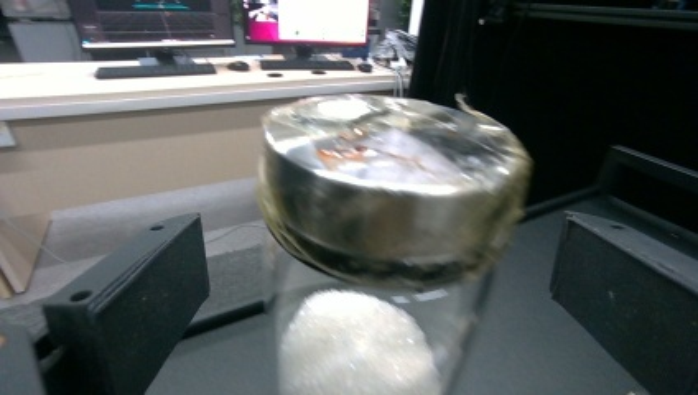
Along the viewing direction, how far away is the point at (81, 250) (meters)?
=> 1.61 m.
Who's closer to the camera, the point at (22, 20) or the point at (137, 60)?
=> The point at (137, 60).
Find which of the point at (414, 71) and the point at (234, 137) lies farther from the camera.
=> The point at (234, 137).
